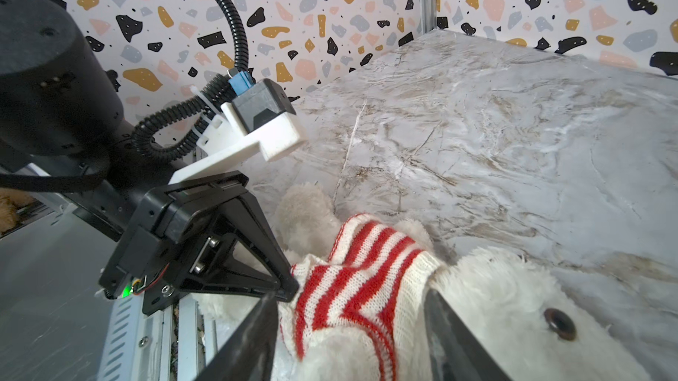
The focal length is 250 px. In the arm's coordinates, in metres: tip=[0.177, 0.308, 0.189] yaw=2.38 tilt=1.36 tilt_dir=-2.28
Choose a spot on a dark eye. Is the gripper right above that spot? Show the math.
Dark eye: pixel (561, 325)
Where the gripper would land: (385, 371)
Gap right in the image ≈ 0.107 m
Gap up in the image ≈ 0.015 m
Image right, in the arm's axes = (cos(yaw), sin(yaw)) = (cos(2.38), sin(2.38)) = (-0.724, 0.690)
Image up, in the arm's axes = (-sin(yaw), cos(yaw)) = (-0.690, -0.724)
Move = gap right × image right + gap up × image up = 0.107 × (-0.724, 0.690) + 0.015 × (-0.690, -0.724) = (-0.088, 0.063) m
New position = tip + move = (0.177, 0.308) + (-0.088, 0.063) = (0.089, 0.371) m
Distance to move = √((-0.088)² + 0.063²) = 0.108 m
Lined up (within 0.02 m)? 0.108 ≥ 0.02, so no
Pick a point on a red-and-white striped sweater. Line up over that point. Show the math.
Red-and-white striped sweater: pixel (360, 289)
Where the gripper would land: (385, 371)
Gap right in the image ≈ -0.011 m
Gap up in the image ≈ 0.042 m
Image right, in the arm's axes = (cos(yaw), sin(yaw)) = (cos(2.38), sin(2.38)) = (-0.724, 0.690)
Image up, in the arm's axes = (-sin(yaw), cos(yaw)) = (-0.690, -0.724)
Move = gap right × image right + gap up × image up = -0.011 × (-0.724, 0.690) + 0.042 × (-0.690, -0.724) = (-0.021, -0.038) m
New position = tip + move = (0.177, 0.308) + (-0.021, -0.038) = (0.156, 0.270) m
Distance to move = √((-0.021)² + (-0.038)²) = 0.043 m
Already lined up (within 0.02 m)? 0.043 ≥ 0.02, so no
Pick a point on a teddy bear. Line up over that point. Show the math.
Teddy bear: pixel (368, 267)
Where the gripper would land: (385, 371)
Gap right in the image ≈ -0.006 m
Gap up in the image ≈ 0.060 m
Image right, in the arm's axes = (cos(yaw), sin(yaw)) = (cos(2.38), sin(2.38)) = (-0.724, 0.690)
Image up, in the arm's axes = (-sin(yaw), cos(yaw)) = (-0.690, -0.724)
Move = gap right × image right + gap up × image up = -0.006 × (-0.724, 0.690) + 0.060 × (-0.690, -0.724) = (-0.037, -0.048) m
New position = tip + move = (0.177, 0.308) + (-0.037, -0.048) = (0.140, 0.260) m
Distance to move = √((-0.037)² + (-0.048)²) = 0.061 m
Already lined up (within 0.02 m)? 0.061 ≥ 0.02, so no
